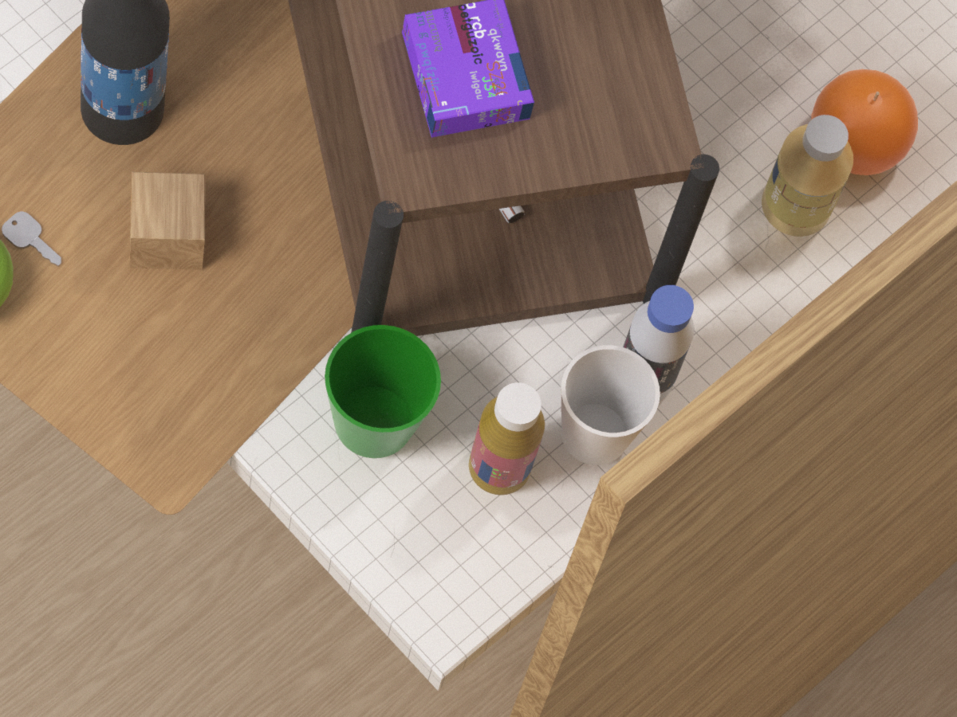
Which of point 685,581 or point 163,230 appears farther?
point 163,230

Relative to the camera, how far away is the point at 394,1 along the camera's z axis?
2.41 metres

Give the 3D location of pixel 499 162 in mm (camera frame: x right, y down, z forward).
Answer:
(14, -129, 2366)

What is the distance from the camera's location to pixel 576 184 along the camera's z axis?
236.6 cm

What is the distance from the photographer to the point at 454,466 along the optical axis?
2.51m

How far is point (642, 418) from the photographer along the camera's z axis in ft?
8.15

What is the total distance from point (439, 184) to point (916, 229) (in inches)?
16.62

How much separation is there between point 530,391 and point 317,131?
30.3 cm

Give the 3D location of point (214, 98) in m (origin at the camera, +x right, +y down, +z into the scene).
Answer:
(-0.191, -0.188, 2.602)

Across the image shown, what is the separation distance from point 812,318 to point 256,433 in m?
0.61

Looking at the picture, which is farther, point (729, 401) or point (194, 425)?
point (194, 425)

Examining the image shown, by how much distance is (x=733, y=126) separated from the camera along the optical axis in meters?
2.64

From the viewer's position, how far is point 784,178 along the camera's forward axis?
255.0cm

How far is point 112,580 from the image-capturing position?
333.5cm

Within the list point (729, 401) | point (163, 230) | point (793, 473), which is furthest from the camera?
point (163, 230)

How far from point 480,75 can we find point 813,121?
28.2 cm

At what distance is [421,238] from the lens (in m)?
2.56
